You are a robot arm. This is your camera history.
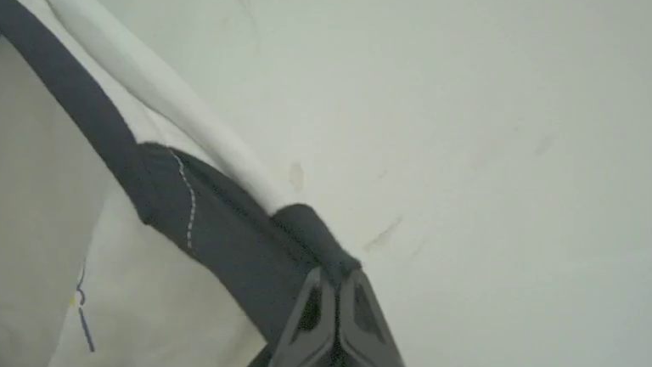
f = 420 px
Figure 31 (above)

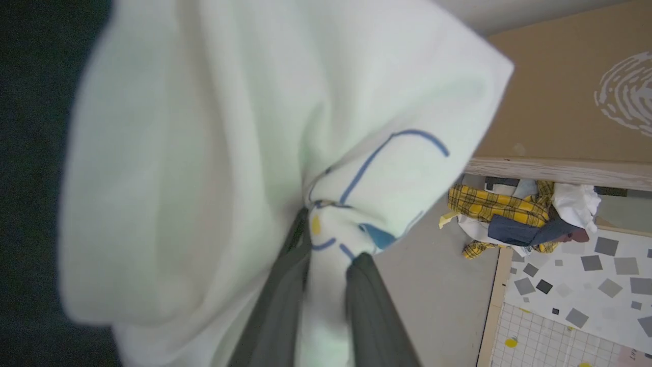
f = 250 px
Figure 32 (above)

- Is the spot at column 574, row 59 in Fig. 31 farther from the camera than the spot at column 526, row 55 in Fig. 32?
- No.
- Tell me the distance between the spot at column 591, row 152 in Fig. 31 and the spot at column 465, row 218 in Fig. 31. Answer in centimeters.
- 6.0 centimeters.
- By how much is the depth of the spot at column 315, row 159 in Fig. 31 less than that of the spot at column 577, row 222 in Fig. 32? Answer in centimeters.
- 62.3 centimeters.
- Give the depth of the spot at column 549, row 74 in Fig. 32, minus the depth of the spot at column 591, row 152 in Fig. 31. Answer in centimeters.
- 20.6 centimeters.
